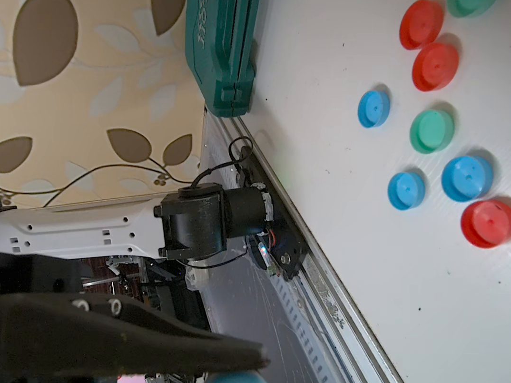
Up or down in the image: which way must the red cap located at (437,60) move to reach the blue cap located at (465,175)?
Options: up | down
down
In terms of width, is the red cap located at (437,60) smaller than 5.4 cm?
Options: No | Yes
Yes
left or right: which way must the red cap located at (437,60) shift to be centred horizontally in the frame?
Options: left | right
left
